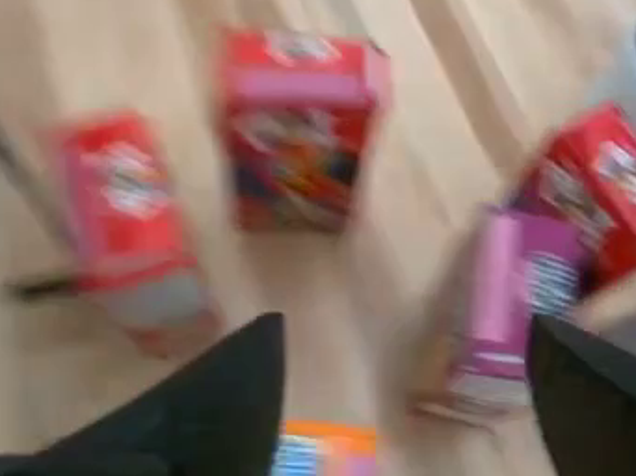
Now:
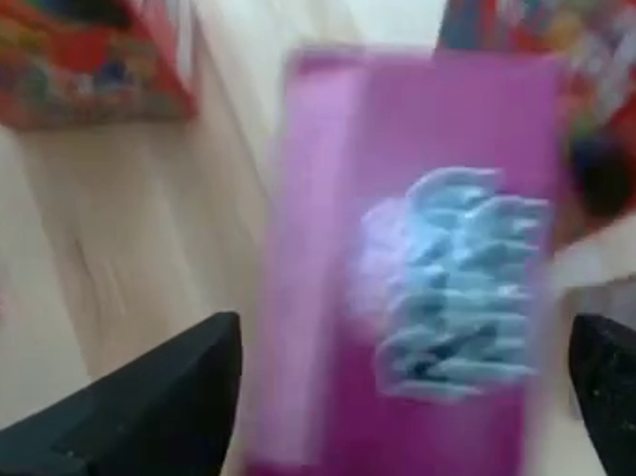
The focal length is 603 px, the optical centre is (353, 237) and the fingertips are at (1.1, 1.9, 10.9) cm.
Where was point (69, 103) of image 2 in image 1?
[290, 218]
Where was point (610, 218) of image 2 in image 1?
[588, 296]
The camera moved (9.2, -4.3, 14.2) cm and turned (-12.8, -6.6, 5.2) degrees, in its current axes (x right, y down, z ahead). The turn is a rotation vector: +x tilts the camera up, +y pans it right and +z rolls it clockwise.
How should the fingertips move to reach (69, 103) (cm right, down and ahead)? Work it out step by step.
Match in image 1: (290, 218)
Lens distortion: small
Without the rotation = (290, 218) rotated by (12.8, 6.6, -5.2) degrees = (351, 83)
Disparity in x = 351 - 69 = 282 px
Pixels from centre = 351 - 353 = -2 px
Depth = (focal length * move right - pixels from centre * move ahead) / disparity = (603 * 9.2 - (-2) * 14.2) / 282 = (5547.6 - (-28.4)) / 282 = 5576 / 282 = 19.8 cm
Right of the camera = (x - centre x) * depth / focal length = (69 - 353) * 19.8 / 603 = -9.3 cm
Down from the camera = (y - centre y) * depth / focal length = (103 - 237) * 19.8 / 603 = -4.4 cm
From the fingertips = (right, down, depth) - fingertips = (-9.3, -4.4, 19.8) - (1.1, 1.9, 10.9) = (-10.4, -6.3, 8.9) cm
Would closing now pinch that exact spot? no
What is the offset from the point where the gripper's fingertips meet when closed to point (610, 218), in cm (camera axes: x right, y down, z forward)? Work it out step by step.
Match in image 1: (588, 296)
Lens distortion: small
Without the rotation = (588, 296) rotated by (12.8, 6.6, -5.2) degrees = (673, 134)
Disparity in y = 134 - 218 = -84 px
Pixels from centre = 134 - 237 = -103 px
Depth = (focal length * move down - pixels from centre * move ahead) / disparity = (603 * (-4.3) - (-103) * 14.2) / (-84) = (-2592.9 - (-1462.6)) / (-84) = -1130.3 / (-84) = 13.5 cm
Right of the camera = (x - centre x) * depth / focal length = (610 - 353) * 13.5 / 603 = 5.8 cm
Down from the camera = (y - centre y) * depth / focal length = (218 - 237) * 13.5 / 603 = -0.4 cm
From the fingertips = (right, down, depth) - fingertips = (5.8, -0.4, 13.5) - (1.1, 1.9, 10.9) = (4.7, -2.3, 2.6) cm
Would closing now pinch that exact spot? no
